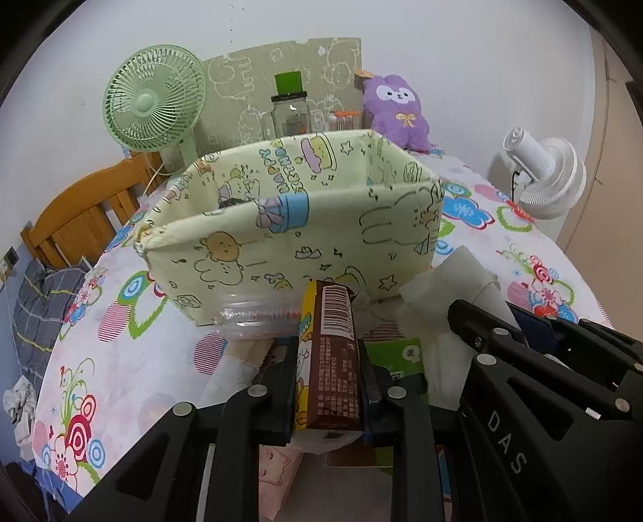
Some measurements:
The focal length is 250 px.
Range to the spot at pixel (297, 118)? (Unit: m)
About 0.403 metres.

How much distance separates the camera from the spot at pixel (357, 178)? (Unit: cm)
The spot at pixel (357, 178) sits about 26.0 centimetres away.

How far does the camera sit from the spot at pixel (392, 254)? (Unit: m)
That's 0.158 metres.

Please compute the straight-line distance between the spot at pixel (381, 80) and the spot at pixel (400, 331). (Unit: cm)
Looks like 57.9 centimetres.

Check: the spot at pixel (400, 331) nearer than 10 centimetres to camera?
No.

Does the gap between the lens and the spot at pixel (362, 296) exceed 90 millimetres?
Yes.

